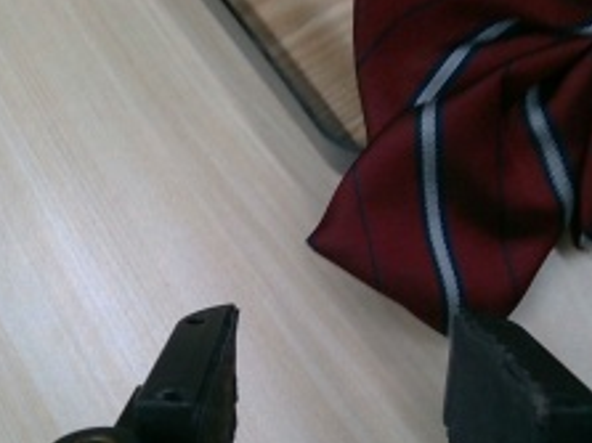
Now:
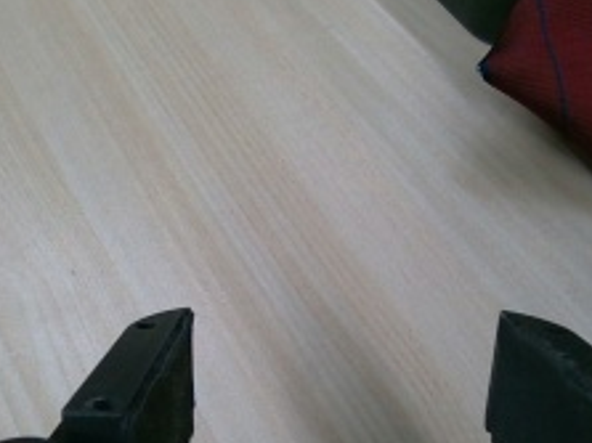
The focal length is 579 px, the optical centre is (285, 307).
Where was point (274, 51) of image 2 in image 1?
[163, 178]
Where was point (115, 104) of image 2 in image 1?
[26, 223]
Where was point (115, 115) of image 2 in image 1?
[26, 233]
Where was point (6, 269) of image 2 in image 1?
out of view
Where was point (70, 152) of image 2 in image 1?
out of view
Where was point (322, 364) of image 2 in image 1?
out of view
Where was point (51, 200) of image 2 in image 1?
out of view
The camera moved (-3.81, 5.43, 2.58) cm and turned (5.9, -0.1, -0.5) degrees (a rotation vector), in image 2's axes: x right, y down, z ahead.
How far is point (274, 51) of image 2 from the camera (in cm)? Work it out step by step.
In image 1: (163, 178)
Lens distortion: small
Without the rotation = (163, 178) rotated by (-5.9, 0.1, 0.5) degrees = (167, 238)
Parallax in y = 238 - 51 = 187 px
Pixels from centre = 238 - 307 = -69 px
Depth = (focal length * move down - pixels from centre * move ahead) / parallax = (579 * 5.43 - (-69) * 2.58) / 187 = (3143.97 - (-178.02)) / 187 = 3321.99 / 187 = 17.8 cm
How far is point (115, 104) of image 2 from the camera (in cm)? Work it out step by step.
In image 1: (26, 223)
Lens distortion: small
Without the rotation = (26, 223) rotated by (-5.9, 0.1, 0.5) degrees = (30, 281)
Parallax in y = 281 - 104 = 177 px
Pixels from centre = 281 - 307 = -26 px
Depth = (focal length * move down - pixels from centre * move ahead) / parallax = (579 * 5.43 - (-26) * 2.58) / 177 = (3143.97 - (-67.08)) / 177 = 3211.05 / 177 = 18.1 cm
